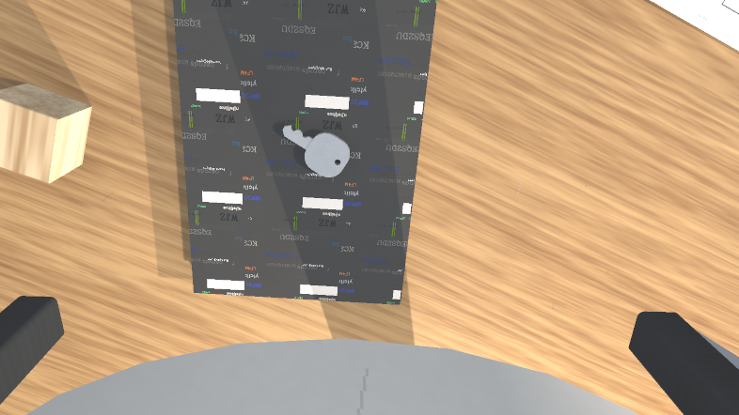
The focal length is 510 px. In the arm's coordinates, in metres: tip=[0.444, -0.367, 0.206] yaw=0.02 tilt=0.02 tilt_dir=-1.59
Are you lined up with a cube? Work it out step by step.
Cube: pixel (34, 131)
Spot straight below the gripper: (350, 97)
Gap right in the image ≈ -0.186 m
Gap up in the image ≈ -0.020 m
Image right, in the arm's axes = (cos(yaw), sin(yaw)) = (cos(0.02), sin(0.02)) = (1.000, 0.020)
Image up, in the arm's axes = (-sin(yaw), cos(yaw)) = (-0.020, 1.000)
Move = gap right × image right + gap up × image up = -0.186 × (1.000, 0.020) + (-0.020) × (-0.020, 1.000) = (-0.186, -0.024) m
New position = tip + move = (0.444, -0.367) + (-0.186, -0.024) = (0.258, -0.391) m
Length of the move = √((-0.186)² + (-0.024)²) = 0.188 m
Lined up (within 0.02 m)? 0.188 ≥ 0.02, so no
